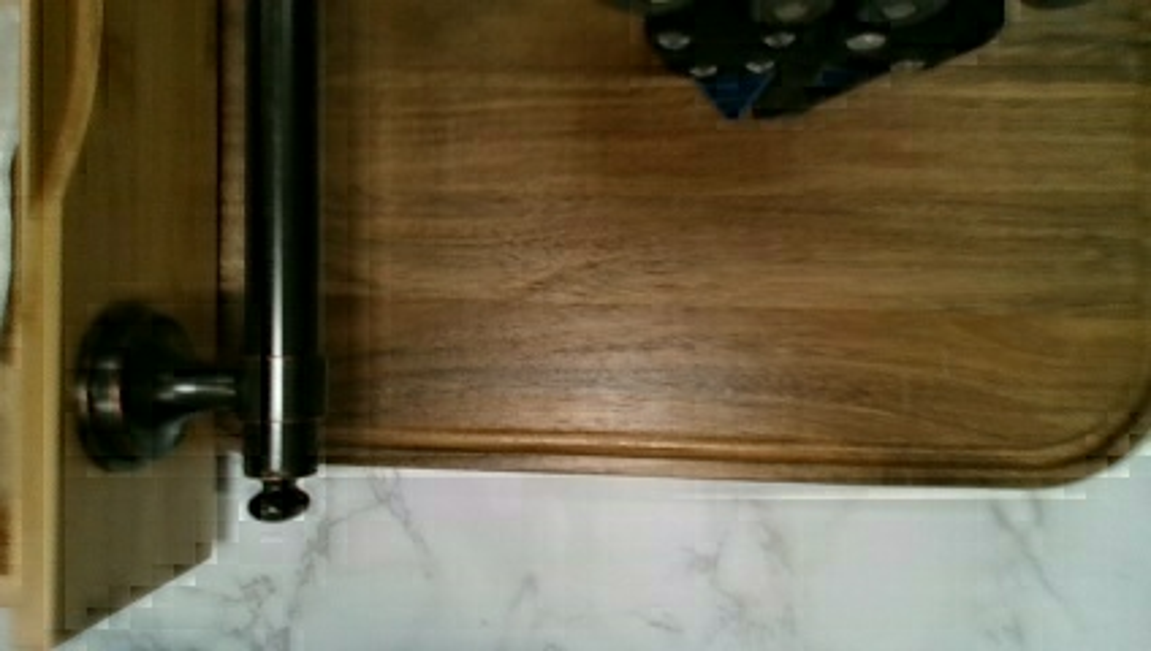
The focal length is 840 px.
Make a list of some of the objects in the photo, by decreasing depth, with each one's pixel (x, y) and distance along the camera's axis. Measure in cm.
- light wooden cabinet: [544, 250], 31.8 cm
- dark metal towel holder: [139, 383], 23.6 cm

